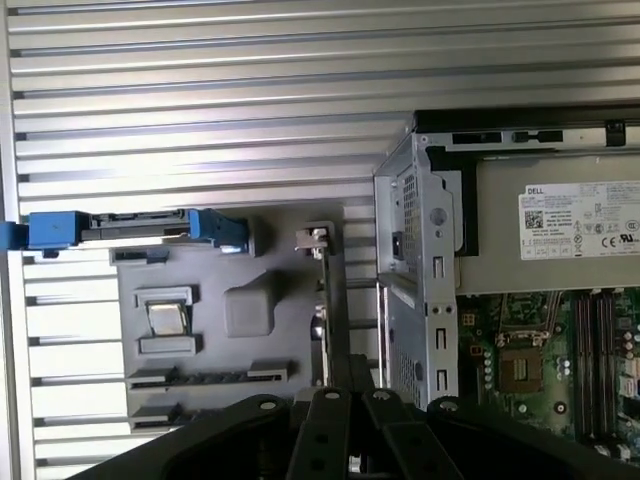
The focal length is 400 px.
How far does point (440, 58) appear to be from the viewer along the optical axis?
0.38 m

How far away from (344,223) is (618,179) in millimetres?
214

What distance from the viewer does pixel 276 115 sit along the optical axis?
1.236 ft

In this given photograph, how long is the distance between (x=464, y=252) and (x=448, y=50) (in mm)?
256

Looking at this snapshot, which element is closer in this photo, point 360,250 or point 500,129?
point 500,129

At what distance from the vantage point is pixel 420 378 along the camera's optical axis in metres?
0.22

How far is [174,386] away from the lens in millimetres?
357

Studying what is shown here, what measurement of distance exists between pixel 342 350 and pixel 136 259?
0.663 feet

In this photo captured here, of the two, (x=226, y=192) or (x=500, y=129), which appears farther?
(x=226, y=192)

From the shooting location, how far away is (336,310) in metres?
0.37

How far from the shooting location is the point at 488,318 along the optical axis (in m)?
0.36

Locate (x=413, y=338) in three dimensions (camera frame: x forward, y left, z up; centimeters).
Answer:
(23.5, -5.5, -5.6)

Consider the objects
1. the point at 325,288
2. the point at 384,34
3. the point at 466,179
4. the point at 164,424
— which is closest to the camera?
the point at 466,179

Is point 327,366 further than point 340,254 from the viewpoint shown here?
No

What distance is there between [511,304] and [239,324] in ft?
0.86

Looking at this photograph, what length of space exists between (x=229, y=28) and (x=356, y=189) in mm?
197

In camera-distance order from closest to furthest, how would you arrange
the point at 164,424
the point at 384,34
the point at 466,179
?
the point at 466,179 < the point at 164,424 < the point at 384,34

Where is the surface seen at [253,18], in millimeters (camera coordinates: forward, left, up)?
(375, 64, 217)

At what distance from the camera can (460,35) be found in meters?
0.38

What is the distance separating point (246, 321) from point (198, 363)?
0.550 feet

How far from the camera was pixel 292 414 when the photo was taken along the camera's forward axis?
0.362 feet

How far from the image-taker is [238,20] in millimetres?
375

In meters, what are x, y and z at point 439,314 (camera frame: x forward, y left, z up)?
(0.207, -0.062, -0.037)
